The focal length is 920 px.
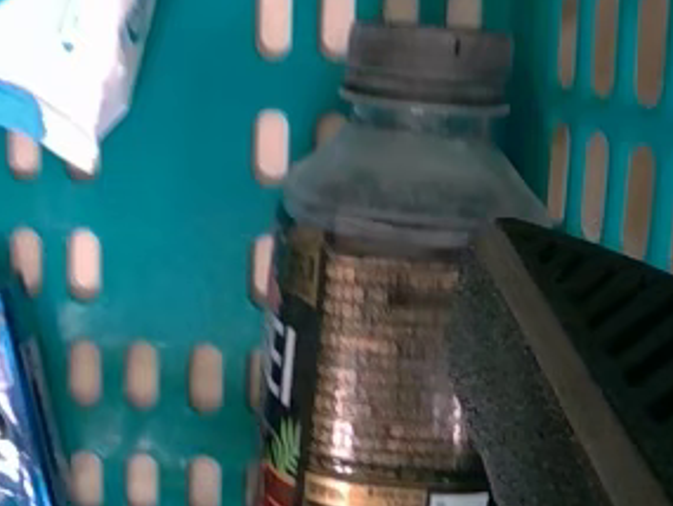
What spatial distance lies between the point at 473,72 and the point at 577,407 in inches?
5.48

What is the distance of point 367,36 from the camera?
0.218 metres

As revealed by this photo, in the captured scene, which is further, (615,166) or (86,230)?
(86,230)

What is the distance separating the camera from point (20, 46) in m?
0.208

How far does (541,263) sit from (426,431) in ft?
0.389

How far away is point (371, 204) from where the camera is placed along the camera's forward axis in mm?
216

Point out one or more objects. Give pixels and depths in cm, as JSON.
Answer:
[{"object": "bottle", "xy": [369, 417], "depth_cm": 22.0}]

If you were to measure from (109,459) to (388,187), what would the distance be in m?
0.137

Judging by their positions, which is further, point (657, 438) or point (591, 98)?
point (591, 98)

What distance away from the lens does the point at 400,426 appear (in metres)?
0.221

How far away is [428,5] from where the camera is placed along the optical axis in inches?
10.36

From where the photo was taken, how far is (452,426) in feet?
0.728

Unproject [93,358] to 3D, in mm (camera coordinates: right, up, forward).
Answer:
(-75, -33, 282)

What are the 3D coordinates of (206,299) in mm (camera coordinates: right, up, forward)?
(-40, -14, 280)

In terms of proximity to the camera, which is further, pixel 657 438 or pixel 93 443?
pixel 93 443

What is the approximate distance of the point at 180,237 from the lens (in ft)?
0.901

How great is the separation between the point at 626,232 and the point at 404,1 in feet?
0.305

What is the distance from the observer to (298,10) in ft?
0.852
